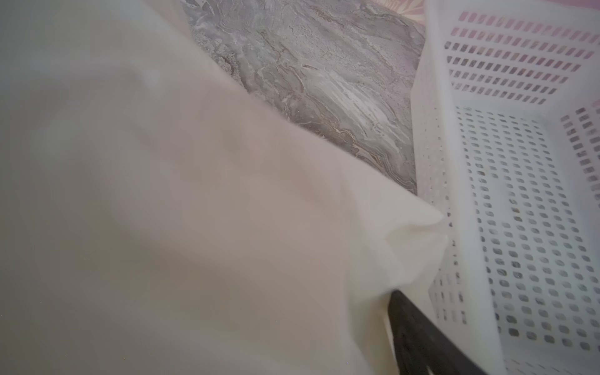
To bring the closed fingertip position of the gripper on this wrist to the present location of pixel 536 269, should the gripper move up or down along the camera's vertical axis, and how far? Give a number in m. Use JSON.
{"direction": "down", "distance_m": 0.032}

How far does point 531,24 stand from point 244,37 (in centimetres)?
36.1

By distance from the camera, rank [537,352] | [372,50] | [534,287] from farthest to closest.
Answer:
1. [372,50]
2. [534,287]
3. [537,352]

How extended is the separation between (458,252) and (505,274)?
0.513 feet

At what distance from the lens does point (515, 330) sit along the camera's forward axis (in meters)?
0.191

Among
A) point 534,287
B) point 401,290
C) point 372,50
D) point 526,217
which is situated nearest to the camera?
point 401,290

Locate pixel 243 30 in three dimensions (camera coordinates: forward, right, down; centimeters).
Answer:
(33.9, -9.4, -22.9)

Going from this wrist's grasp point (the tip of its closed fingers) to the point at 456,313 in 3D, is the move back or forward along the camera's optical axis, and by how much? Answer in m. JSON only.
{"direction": "forward", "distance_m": 0.020}

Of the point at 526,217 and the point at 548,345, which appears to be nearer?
the point at 548,345

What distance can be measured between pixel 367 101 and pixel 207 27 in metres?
0.276

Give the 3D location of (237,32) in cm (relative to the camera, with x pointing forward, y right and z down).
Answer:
(33.7, -10.2, -22.5)

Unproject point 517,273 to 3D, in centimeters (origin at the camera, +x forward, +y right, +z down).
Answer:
(21.1, 21.7, 8.6)

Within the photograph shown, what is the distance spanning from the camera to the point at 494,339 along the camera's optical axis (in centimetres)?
9.9

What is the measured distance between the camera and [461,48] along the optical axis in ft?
0.834

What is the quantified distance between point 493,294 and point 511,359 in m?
0.047

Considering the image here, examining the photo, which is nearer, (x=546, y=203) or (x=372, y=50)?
(x=546, y=203)

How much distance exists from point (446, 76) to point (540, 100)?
0.775 feet

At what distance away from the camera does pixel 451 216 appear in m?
0.125

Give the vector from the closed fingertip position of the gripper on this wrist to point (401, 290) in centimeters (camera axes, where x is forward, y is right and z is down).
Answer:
(0.5, 4.8, -0.3)

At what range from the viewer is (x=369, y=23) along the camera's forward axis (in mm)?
368

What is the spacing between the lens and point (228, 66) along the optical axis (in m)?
0.304

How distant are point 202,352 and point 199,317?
0.015m

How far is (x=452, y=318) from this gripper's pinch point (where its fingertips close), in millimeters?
91

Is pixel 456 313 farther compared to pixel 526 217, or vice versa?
pixel 526 217

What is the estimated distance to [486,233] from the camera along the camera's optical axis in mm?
223

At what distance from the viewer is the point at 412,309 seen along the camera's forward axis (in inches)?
3.13

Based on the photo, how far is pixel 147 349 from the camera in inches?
4.50
